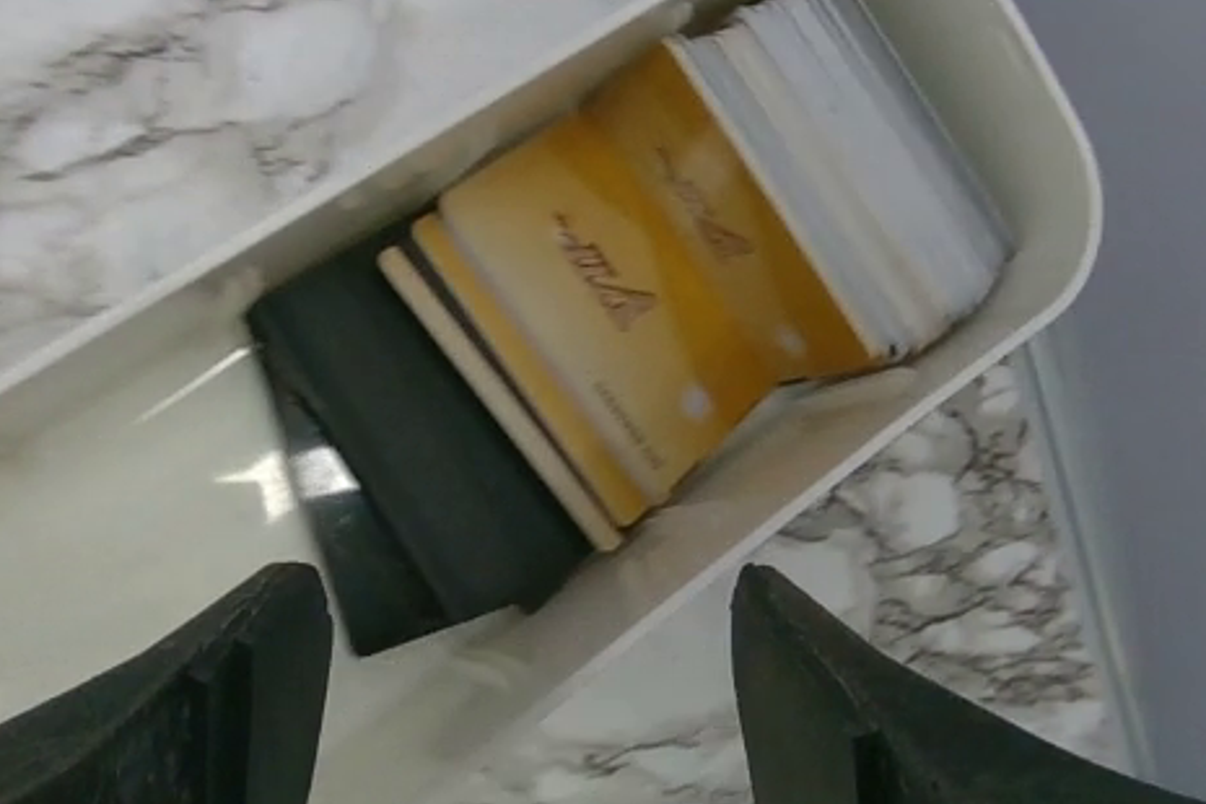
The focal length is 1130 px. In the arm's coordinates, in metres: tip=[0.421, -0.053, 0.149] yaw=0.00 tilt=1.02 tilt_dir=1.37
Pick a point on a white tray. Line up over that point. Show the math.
White tray: pixel (42, 530)
Where the gripper would land: (392, 582)
Offset right in the image ≈ -0.076 m
Offset up in the image ≈ 0.012 m
Image right, in the arm's axes = (cos(yaw), sin(yaw)) = (cos(0.00), sin(0.00)) = (1.000, 0.000)
Image up, in the arm's axes = (-sin(yaw), cos(yaw)) = (0.000, 1.000)
Move = offset right × image right + offset up × image up = -0.076 × (1.000, 0.000) + 0.012 × (0.000, 1.000) = (-0.076, 0.012) m
Target = tip + move = (0.421, -0.053) + (-0.076, 0.012) = (0.345, -0.041) m
Length of the move = √((-0.076)² + 0.012²) = 0.077 m
Lined up before the move (within 0.02 m)? 0.077 ≥ 0.02, so no
